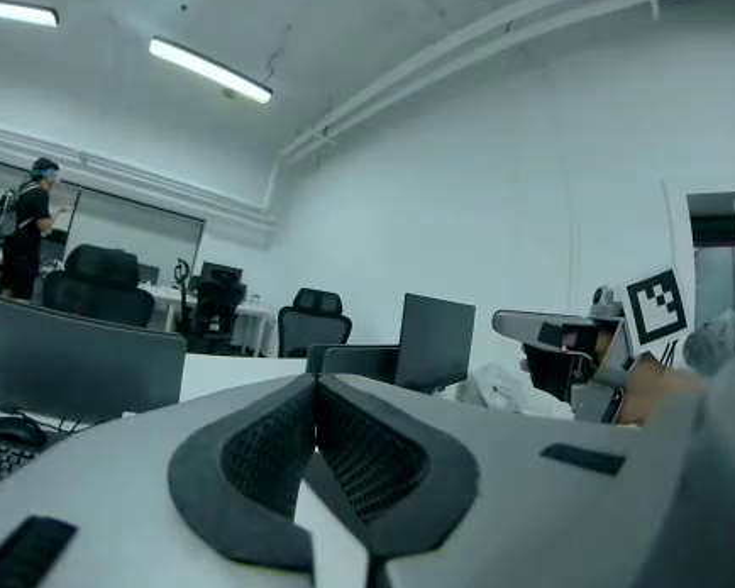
Depth estimate for the spot at pixel x=337, y=61, please. Answer in centimetres.
approximately 191 centimeters
Quick one: depth of the spot at pixel x=541, y=295, in centimetres?
approximately 126 centimeters
i need the depth for the spot at pixel x=432, y=290
Answer in centimetres.
approximately 173 centimeters
i need the depth for the spot at pixel x=131, y=178
Answer in centimetres.
approximately 204 centimeters
Give me the range from the camera to the spot at pixel x=376, y=249. Answer in centimetres.
approximately 213 centimeters
Quick one: depth of the spot at pixel x=358, y=117, in centimetres?
approximately 206 centimeters
Need depth of the spot at pixel x=351, y=24 from the camera. Answer in centimetres.
approximately 149 centimeters
